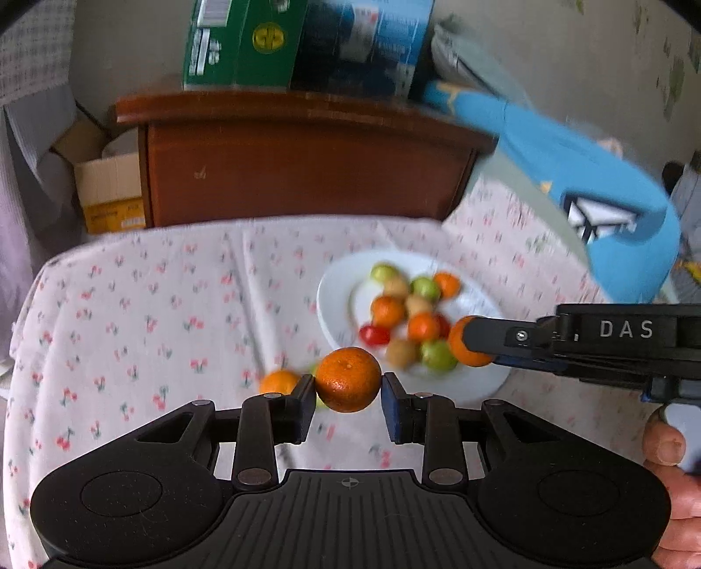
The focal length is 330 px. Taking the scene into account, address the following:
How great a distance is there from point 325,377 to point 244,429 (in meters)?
0.063

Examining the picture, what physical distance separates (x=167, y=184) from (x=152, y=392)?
23.8 cm

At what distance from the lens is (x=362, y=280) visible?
0.343 m

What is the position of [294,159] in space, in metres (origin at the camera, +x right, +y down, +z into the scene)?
(-0.067, -0.168, 0.354)

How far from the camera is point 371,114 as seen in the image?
1.077 ft

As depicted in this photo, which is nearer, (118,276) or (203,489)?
(203,489)

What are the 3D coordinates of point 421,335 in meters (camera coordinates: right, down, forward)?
(0.061, 0.029, 0.279)

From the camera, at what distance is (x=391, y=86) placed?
0.497 m

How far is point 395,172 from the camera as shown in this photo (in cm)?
41.4

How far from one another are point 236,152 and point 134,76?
490mm

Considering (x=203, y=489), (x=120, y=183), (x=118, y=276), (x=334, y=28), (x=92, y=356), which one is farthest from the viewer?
(x=334, y=28)

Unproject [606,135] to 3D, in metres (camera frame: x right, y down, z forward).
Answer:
(0.889, -0.586, 0.765)

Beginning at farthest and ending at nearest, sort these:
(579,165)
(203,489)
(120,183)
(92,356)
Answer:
(120,183) → (579,165) → (92,356) → (203,489)

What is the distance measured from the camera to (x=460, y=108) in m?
0.465

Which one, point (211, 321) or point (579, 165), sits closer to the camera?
point (211, 321)

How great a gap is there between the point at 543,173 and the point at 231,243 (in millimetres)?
401

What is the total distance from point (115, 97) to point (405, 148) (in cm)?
64.5

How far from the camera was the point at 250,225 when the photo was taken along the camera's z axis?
380 mm

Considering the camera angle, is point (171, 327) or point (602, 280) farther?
point (602, 280)

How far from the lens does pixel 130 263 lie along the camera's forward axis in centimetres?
29.3

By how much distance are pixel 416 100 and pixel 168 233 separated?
0.489m

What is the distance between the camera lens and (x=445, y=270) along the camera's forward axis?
0.383 meters

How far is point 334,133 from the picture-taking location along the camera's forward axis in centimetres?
34.4
